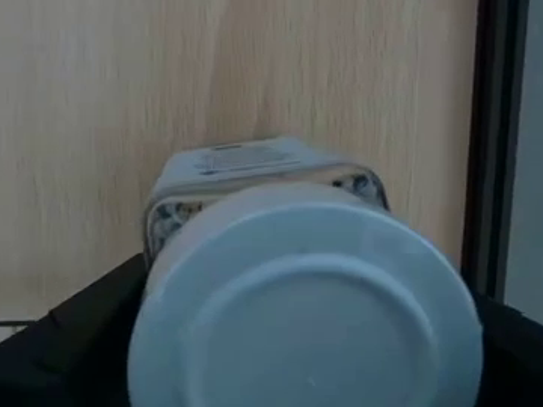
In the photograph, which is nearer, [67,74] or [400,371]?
[400,371]

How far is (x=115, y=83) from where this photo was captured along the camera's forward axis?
0.497ft

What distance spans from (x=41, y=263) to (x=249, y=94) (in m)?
0.091

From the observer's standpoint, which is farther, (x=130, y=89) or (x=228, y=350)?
(x=130, y=89)

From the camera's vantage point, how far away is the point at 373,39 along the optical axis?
0.159 metres

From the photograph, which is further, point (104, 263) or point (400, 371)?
point (104, 263)

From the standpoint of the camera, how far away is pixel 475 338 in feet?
0.229

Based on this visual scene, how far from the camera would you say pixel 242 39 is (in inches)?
6.07

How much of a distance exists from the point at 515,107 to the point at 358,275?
0.306 m

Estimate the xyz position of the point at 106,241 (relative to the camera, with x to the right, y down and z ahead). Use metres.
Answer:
(-0.056, 0.013, 0.162)

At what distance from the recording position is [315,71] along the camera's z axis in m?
0.159

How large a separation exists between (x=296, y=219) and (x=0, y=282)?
140 mm

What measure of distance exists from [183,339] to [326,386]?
0.065ft

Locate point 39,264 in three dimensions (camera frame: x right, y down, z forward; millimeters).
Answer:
(-80, 21, 161)

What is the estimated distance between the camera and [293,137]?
153 millimetres

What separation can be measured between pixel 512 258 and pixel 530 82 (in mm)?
117

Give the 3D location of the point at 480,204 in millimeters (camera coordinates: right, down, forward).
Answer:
(133, 0, 332)

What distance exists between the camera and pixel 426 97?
31.7 cm

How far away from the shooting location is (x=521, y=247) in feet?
1.150

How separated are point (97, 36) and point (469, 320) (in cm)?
13.2

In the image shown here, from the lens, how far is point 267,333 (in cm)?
6.4
